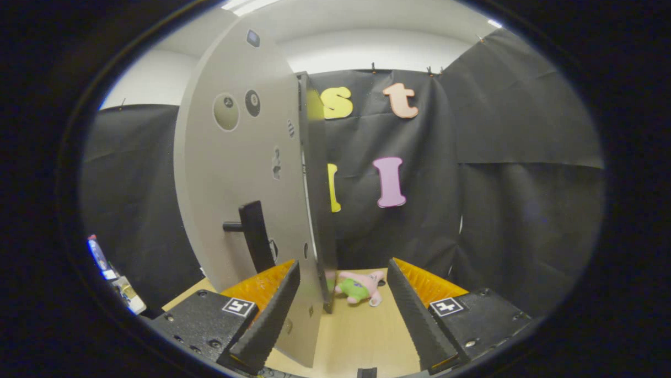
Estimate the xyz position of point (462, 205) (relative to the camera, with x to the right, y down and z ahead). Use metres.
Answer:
(0.734, 0.096, 0.854)

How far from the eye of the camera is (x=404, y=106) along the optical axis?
87.0 centimetres

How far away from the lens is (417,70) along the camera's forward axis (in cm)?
84.0

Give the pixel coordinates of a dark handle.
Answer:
(255,235)

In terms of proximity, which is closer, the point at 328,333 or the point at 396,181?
the point at 328,333

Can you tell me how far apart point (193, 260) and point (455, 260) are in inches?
71.45

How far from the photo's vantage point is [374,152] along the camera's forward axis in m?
0.918

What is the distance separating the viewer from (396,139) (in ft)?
2.954

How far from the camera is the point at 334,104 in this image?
915mm

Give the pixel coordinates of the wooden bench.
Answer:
[357, 334]

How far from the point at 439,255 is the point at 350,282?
0.698 meters

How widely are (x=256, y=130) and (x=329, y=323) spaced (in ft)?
2.346

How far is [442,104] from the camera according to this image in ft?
2.740

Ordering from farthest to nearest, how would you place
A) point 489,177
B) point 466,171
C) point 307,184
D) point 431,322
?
point 466,171
point 489,177
point 307,184
point 431,322

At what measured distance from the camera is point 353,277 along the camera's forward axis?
608 mm

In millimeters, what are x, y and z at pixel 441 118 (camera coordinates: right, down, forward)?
(609, -483, 848)

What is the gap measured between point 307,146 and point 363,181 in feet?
1.864

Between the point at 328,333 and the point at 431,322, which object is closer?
the point at 431,322

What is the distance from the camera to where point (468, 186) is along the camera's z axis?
2.628 feet
